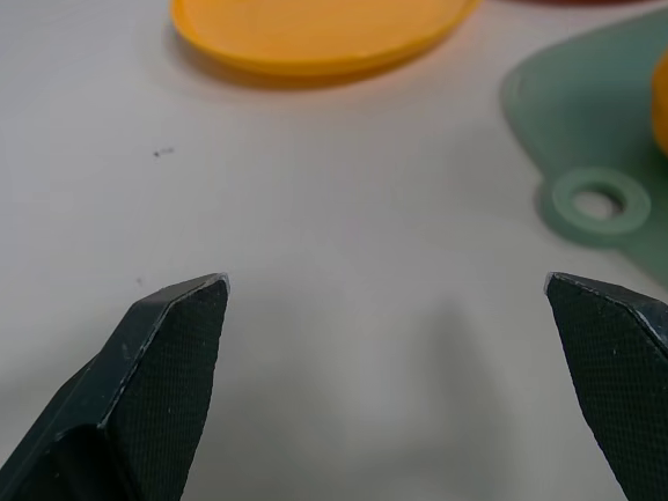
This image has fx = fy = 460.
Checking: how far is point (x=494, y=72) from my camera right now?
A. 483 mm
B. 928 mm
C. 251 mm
C.
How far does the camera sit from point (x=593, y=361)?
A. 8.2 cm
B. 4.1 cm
A.
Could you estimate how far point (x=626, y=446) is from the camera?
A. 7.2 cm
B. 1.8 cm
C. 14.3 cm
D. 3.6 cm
A.
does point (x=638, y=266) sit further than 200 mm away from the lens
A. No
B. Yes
A.
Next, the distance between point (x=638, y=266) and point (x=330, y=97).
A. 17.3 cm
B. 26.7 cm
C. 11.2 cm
A.
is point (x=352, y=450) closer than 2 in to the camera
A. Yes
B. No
B.
